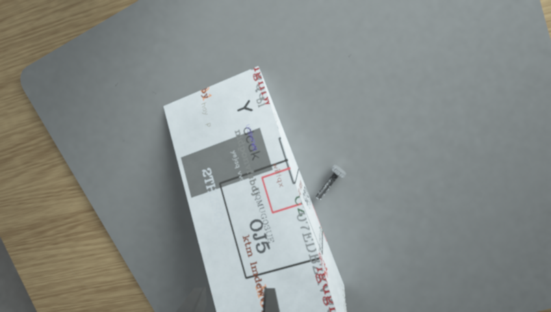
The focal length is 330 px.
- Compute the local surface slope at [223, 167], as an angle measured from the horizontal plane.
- 21°
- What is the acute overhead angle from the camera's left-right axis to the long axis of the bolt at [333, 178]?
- 56°
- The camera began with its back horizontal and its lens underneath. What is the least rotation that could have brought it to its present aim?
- 17°
